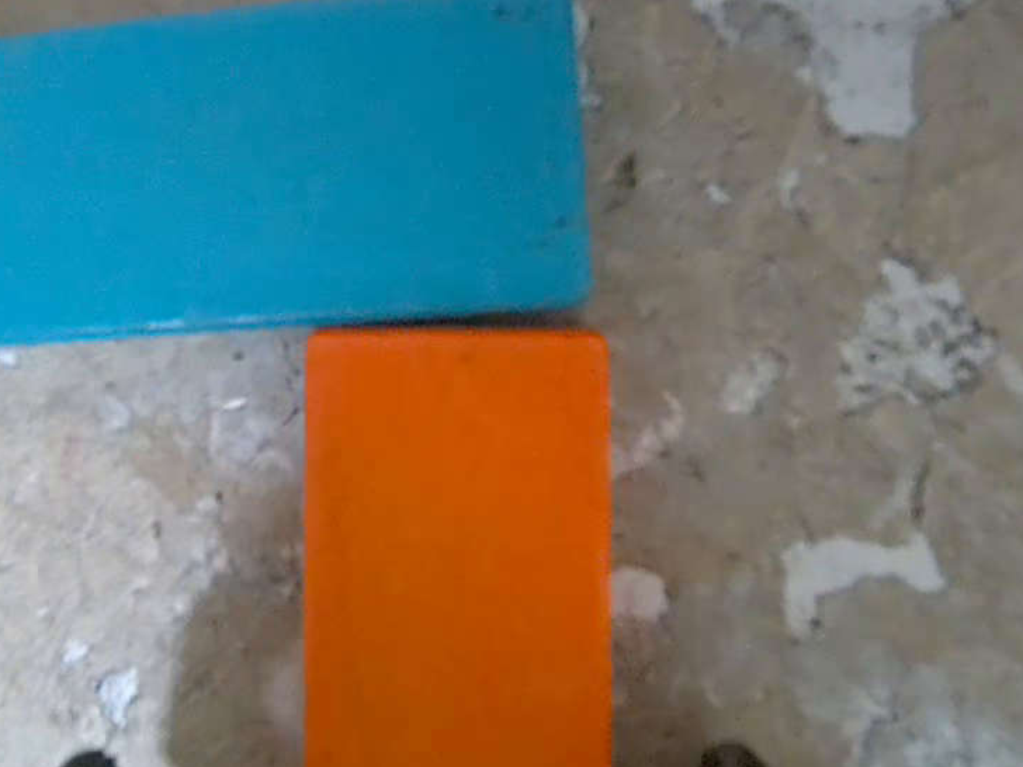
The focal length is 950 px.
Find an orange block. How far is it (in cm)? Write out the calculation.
Position in the image: (460, 674)
Opposite edges: (306, 721), (608, 719)
Size in pixels = sqrt((608 - 306)**2 + (721 - 719)**2) = 302 px
Physical size ~ 2.8 cm
Depth = focal length * physical size / size in pixels = 950 * 2.8 / 302 = 8.8 cm
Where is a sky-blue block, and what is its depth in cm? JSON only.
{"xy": [329, 159], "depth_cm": 9.0}
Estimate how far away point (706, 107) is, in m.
0.10
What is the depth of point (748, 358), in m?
0.10
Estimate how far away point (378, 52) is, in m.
0.09
